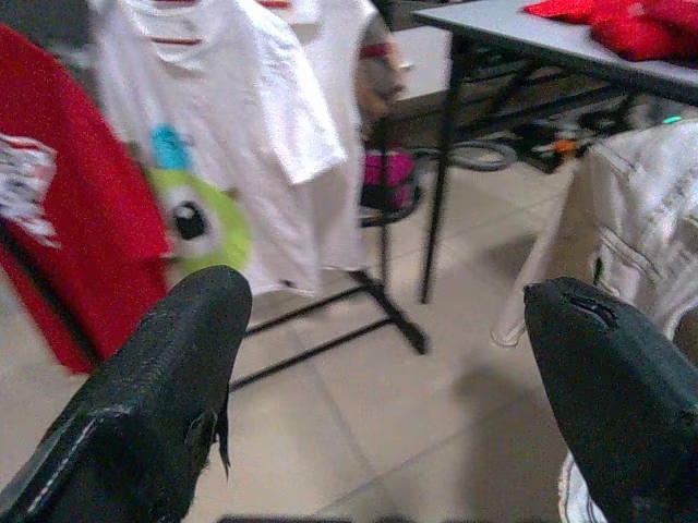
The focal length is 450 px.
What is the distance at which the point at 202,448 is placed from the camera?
2.68 inches

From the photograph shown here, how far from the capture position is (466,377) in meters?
0.92

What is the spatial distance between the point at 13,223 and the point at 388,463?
0.70 metres

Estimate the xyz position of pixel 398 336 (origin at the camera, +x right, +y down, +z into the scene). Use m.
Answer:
(0.100, 0.171, 1.000)

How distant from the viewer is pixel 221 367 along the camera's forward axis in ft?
0.26

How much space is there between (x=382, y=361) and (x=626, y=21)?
0.71 meters

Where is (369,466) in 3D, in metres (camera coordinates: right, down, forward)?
(0.028, 0.379, 0.810)

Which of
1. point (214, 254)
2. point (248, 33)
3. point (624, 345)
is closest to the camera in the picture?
point (624, 345)

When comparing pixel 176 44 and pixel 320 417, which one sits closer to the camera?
pixel 176 44

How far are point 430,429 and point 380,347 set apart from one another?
8.01 inches

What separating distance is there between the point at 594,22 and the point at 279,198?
1.611 ft

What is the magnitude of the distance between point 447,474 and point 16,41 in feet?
2.83

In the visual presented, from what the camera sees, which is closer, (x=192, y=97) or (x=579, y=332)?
(x=579, y=332)

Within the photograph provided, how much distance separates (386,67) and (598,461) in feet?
2.09

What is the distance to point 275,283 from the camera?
2.591 feet

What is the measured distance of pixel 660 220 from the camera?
1.300 ft

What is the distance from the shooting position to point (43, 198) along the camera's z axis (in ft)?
1.75

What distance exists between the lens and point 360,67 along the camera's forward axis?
2.095 ft

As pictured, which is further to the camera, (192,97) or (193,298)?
(192,97)

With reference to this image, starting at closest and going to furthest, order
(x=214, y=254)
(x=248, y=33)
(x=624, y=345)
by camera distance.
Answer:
(x=624, y=345) → (x=248, y=33) → (x=214, y=254)

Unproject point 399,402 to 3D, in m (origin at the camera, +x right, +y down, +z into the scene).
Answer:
(0.091, 0.284, 0.885)

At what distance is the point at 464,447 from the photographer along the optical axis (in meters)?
0.82

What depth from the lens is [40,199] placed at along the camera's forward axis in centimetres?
53.4
